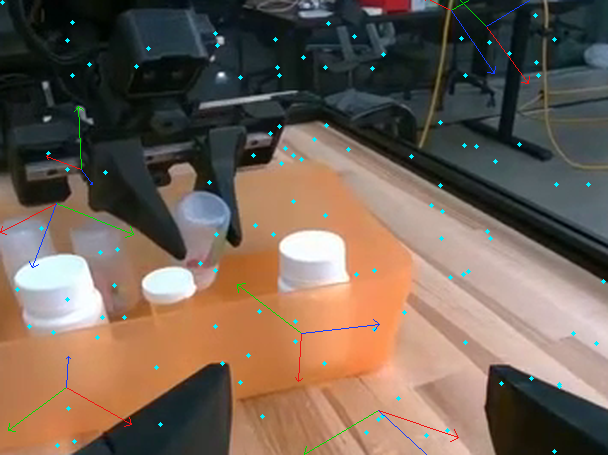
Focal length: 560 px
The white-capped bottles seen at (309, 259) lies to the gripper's left.
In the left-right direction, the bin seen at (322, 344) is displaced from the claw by 0.7 cm to the left.
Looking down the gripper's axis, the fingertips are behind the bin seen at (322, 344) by 16.0 cm.
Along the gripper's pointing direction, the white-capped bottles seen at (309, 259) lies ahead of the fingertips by 17.2 cm.
